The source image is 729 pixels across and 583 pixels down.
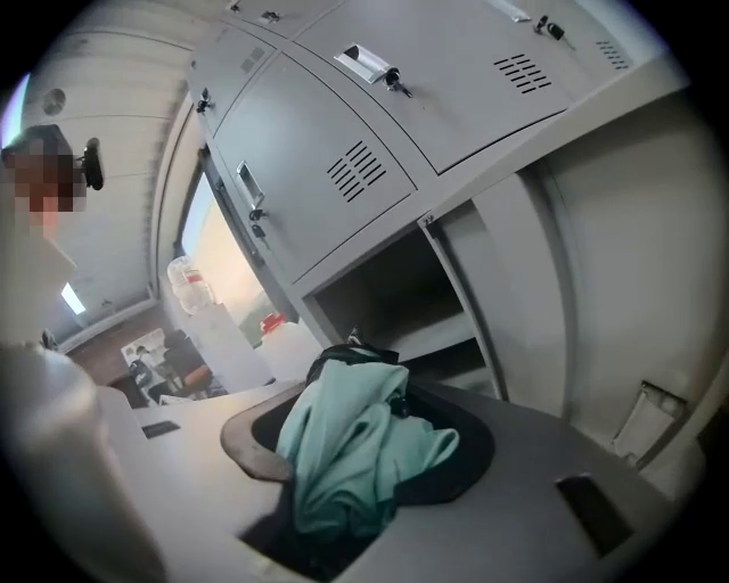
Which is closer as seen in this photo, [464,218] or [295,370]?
[464,218]

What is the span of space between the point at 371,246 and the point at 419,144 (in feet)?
0.47

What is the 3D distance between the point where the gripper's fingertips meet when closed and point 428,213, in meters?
0.19

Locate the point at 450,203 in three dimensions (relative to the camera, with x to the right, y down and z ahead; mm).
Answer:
(99, -101, 173)

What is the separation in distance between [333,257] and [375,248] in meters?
0.07

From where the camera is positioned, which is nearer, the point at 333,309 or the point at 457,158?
the point at 457,158

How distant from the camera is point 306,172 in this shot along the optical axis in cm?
22.4

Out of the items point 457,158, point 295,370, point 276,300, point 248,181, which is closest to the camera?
point 457,158

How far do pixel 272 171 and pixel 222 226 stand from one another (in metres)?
1.80

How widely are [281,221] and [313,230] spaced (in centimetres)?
7.0

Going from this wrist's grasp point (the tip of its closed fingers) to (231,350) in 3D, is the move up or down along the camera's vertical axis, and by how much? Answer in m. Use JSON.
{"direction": "down", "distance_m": 0.344}

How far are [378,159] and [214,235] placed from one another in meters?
2.18

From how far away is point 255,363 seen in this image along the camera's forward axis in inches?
40.89

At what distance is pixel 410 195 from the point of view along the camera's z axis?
191 mm

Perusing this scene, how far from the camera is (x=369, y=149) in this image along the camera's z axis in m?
0.19

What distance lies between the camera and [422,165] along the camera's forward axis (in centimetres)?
17.4

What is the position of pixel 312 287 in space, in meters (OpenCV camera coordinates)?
(-0.088, -0.006, 0.290)

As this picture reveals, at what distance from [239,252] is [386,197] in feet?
5.76

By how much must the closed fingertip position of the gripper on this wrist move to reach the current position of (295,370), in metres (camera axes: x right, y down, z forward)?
(-0.285, 0.288, 0.566)

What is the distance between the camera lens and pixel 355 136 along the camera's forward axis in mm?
184

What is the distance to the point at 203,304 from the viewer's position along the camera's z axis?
99.2cm

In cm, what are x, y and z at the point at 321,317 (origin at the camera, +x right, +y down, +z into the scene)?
(-8.3, 5.1, 33.2)

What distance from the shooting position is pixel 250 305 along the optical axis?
5.395 feet

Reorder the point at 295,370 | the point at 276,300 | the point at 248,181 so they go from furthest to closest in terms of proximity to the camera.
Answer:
1. the point at 276,300
2. the point at 295,370
3. the point at 248,181

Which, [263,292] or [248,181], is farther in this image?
[263,292]

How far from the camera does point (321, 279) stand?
0.28 m

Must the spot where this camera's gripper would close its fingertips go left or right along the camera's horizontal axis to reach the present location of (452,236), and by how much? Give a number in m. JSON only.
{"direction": "right", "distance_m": 0.113}
